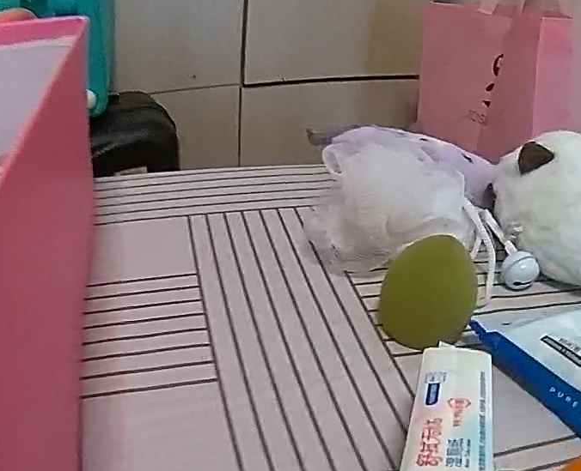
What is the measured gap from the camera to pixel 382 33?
3.675 ft

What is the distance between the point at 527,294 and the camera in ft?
0.983

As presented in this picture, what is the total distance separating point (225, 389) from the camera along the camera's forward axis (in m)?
0.237

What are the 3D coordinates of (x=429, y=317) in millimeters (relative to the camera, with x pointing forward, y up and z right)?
(252, -33, 56)

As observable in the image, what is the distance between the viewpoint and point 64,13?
0.753 metres

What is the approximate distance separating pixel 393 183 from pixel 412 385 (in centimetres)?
9.2

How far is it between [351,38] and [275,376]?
95.9 centimetres

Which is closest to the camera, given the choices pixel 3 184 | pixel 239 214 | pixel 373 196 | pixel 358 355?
pixel 3 184

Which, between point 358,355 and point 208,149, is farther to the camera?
point 208,149

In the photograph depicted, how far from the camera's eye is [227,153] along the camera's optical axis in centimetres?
114.1

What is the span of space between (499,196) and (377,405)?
0.482 ft

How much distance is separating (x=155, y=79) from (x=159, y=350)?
2.795ft

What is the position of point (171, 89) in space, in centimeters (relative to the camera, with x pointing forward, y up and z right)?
(104.8, 24.5, -20.5)

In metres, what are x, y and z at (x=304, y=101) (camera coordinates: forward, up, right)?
(1.141, 0.241, 0.019)

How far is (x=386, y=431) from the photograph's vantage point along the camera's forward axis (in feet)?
0.719

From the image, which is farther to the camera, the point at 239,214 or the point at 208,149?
the point at 208,149

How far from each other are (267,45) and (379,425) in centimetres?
93.7

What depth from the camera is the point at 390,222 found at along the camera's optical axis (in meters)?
0.281

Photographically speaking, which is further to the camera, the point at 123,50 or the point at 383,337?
the point at 123,50

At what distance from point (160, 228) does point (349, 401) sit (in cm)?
15.9

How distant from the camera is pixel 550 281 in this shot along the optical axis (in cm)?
31.2

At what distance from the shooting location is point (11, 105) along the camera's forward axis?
0.313m

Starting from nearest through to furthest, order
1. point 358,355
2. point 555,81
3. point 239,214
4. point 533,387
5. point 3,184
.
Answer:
point 3,184, point 533,387, point 358,355, point 239,214, point 555,81
